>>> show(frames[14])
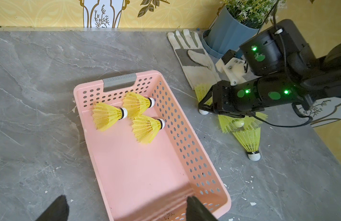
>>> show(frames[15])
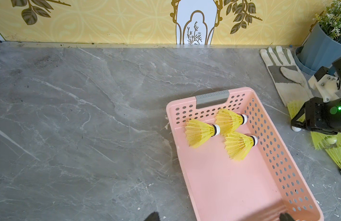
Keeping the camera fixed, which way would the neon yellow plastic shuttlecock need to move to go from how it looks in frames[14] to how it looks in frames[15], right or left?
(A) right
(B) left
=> (A)
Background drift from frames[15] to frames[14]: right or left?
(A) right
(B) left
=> (B)
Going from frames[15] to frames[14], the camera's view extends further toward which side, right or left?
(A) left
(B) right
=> (B)
